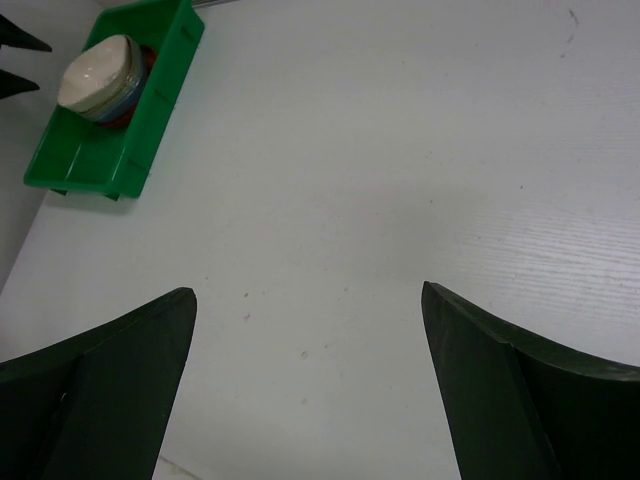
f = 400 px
**Question:** is pixel x=121, y=147 further away than 10 inches from cam
**Answer:** yes

**Question:** Where along the depth axis is pixel x=72, y=178, counting from the camera? Round it.
**Answer:** 28 inches

**Question:** In three-dimensional space, how far apart are pixel x=121, y=147 and pixel x=574, y=82? Round it.
**Answer:** 23 inches

**Question:** Is it the case that pixel x=207, y=304 lies farther from the camera than pixel x=562, y=416?
**Answer:** yes

**Question:** Tell me: pixel x=47, y=287 or pixel x=574, y=82, which is nearer the camera?
**Answer:** pixel x=574, y=82

**Question:** Camera-to-pixel x=512, y=92 range? Round it.
**Answer:** 16 inches

